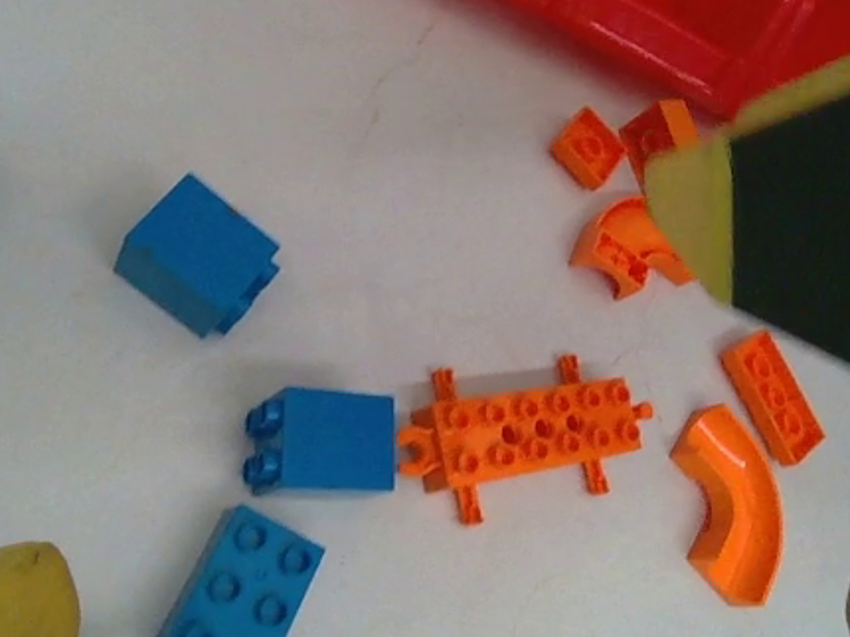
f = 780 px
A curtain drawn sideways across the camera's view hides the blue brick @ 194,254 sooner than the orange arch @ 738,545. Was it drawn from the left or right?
Left
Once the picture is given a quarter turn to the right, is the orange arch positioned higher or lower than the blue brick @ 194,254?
Lower
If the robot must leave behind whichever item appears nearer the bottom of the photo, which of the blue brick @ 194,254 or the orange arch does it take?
The blue brick
